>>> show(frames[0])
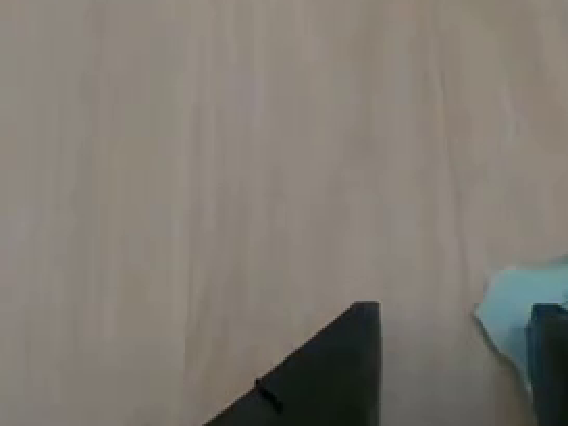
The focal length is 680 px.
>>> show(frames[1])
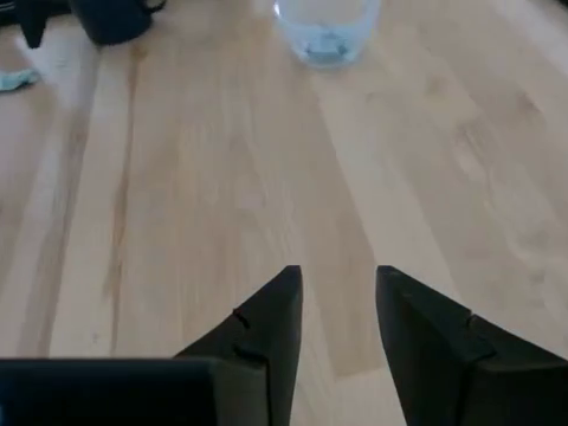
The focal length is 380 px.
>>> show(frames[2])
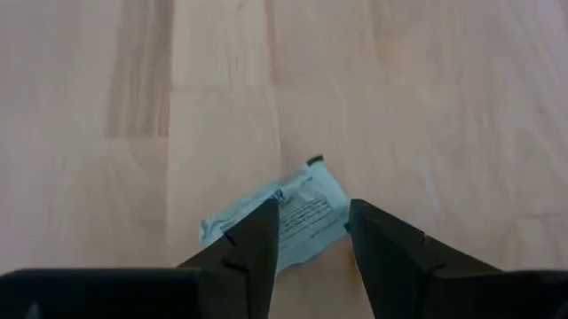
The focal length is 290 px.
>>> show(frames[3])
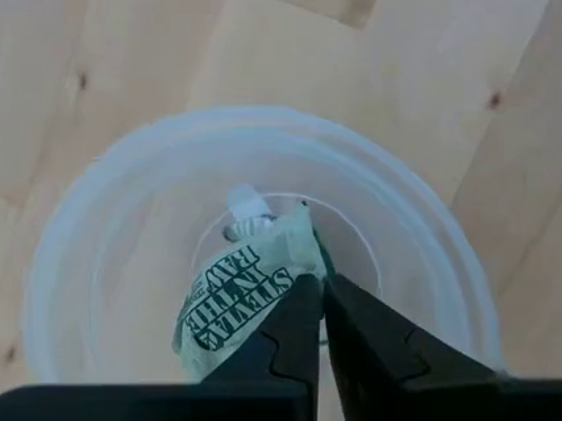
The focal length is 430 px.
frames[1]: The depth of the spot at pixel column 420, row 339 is 7 centimetres.
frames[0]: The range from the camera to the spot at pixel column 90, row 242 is 11 centimetres.
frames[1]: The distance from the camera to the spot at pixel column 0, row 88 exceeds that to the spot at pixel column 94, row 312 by 18 centimetres.
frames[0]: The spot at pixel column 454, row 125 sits 12 centimetres from the camera.
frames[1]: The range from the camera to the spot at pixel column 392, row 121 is 35 centimetres.
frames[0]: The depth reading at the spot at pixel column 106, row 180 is 11 centimetres.
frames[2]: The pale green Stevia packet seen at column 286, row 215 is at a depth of 11 centimetres.
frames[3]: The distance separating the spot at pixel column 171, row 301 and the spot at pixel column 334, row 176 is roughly 7 centimetres.
